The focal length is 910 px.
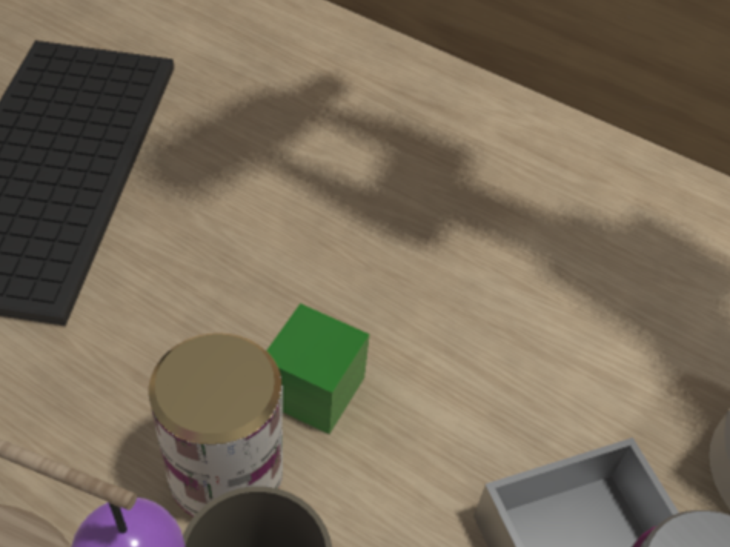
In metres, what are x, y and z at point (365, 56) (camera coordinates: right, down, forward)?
(0.000, -0.206, 0.881)

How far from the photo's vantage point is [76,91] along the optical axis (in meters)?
0.796

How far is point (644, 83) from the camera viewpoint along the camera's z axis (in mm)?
1072

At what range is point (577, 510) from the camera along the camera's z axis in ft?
1.922

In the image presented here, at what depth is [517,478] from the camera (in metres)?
0.551

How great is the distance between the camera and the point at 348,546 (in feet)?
1.847

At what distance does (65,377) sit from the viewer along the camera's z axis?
629 millimetres

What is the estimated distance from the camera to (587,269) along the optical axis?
2.376 feet

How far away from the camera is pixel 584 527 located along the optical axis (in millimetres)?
578

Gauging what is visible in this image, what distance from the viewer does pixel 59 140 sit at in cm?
75.6
